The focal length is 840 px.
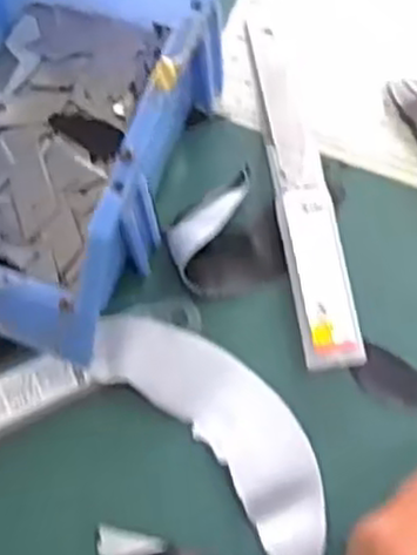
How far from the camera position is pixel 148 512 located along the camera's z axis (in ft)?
1.16

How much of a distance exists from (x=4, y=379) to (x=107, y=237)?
3.53 inches

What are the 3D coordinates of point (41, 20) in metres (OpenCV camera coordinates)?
(-0.084, -0.130, 0.430)

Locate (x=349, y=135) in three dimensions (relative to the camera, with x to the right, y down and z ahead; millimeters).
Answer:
(68, -69, 403)

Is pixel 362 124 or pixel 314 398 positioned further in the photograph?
pixel 362 124

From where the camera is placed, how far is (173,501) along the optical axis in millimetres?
354

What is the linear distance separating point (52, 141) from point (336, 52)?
14.9cm

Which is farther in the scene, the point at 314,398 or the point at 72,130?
the point at 72,130

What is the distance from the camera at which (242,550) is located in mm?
345

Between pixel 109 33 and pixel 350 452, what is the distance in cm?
23.7

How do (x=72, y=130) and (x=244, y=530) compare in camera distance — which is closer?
(x=244, y=530)

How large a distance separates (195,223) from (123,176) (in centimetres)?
6.2

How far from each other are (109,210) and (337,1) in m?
0.20

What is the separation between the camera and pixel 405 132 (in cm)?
40.2

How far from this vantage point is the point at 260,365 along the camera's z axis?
0.37 m

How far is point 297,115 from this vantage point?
1.327ft

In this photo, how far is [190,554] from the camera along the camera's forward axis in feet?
1.13

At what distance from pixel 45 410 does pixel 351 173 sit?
177 millimetres

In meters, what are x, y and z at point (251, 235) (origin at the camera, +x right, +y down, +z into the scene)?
(0.020, -0.020, 0.388)

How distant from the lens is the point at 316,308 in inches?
14.43

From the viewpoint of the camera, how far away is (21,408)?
36.1 centimetres
